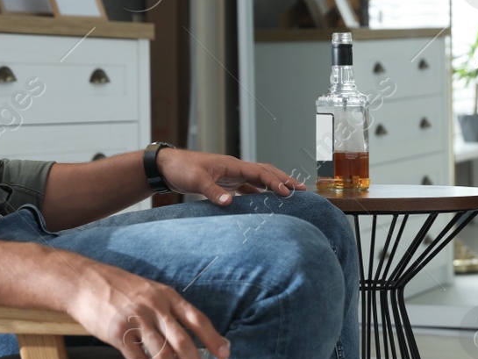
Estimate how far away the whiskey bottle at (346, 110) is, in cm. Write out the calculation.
Opposite edges: (343, 32), (342, 189)
True size ≈ 25.7 cm
Apparent size = sqrt((343 - 342)^2 + (189 - 32)^2) = 157 px
Focal length ≈ 1260 px
Distance = focal length * true size / apparent size = 1260 * 25.7 / 157 = 206.3 cm
